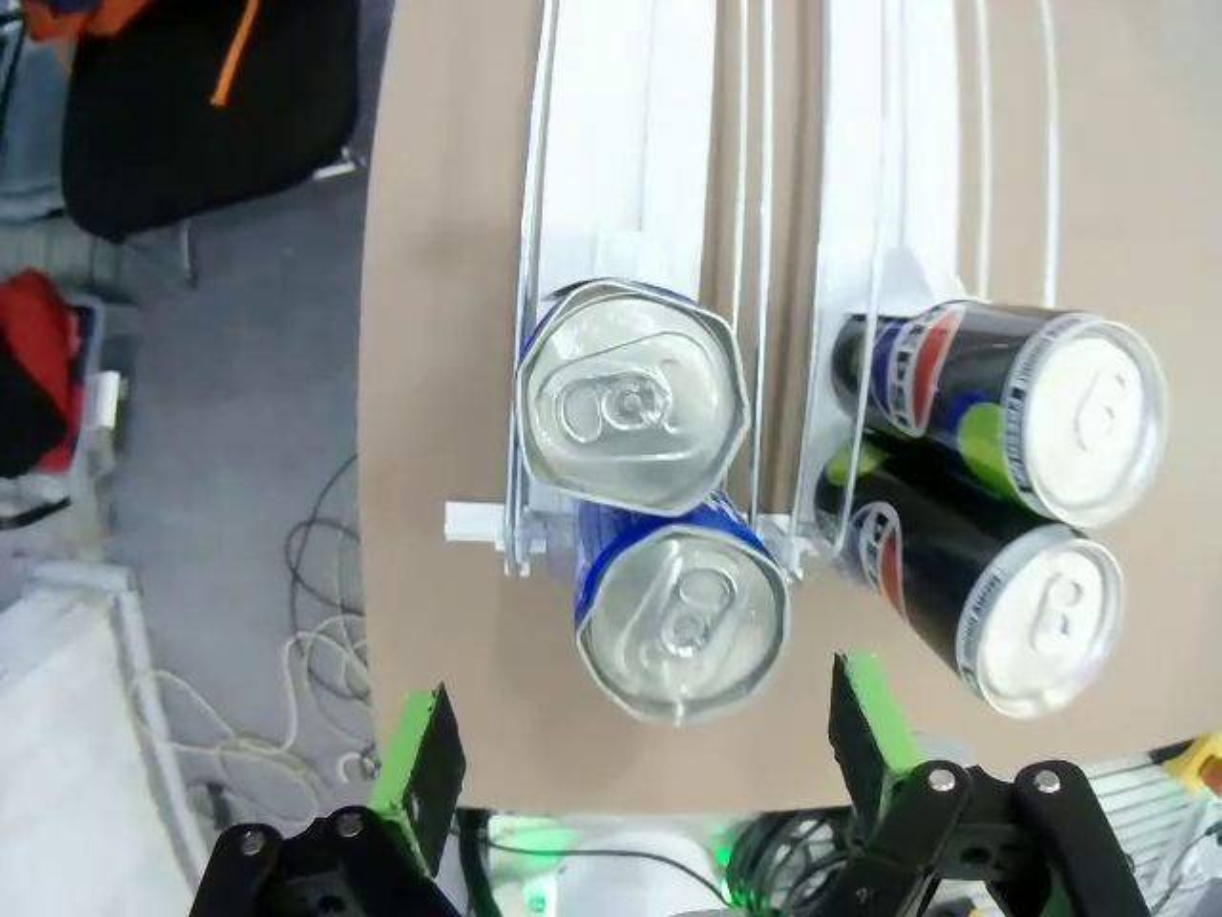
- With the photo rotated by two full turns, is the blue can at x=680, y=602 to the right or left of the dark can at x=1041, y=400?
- left
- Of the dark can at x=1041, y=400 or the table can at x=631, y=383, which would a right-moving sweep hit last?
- the dark can
